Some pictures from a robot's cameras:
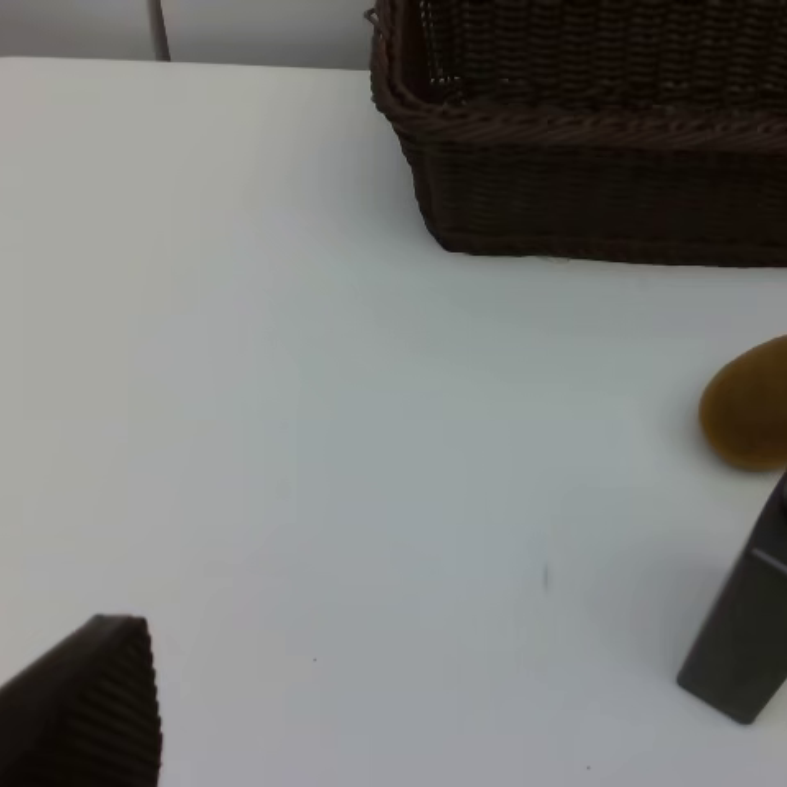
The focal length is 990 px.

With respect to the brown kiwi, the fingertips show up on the left side of the frame.
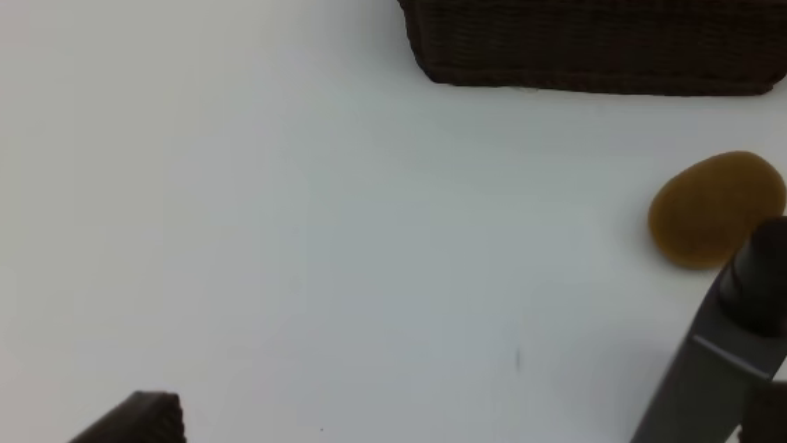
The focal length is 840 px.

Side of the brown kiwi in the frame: right.
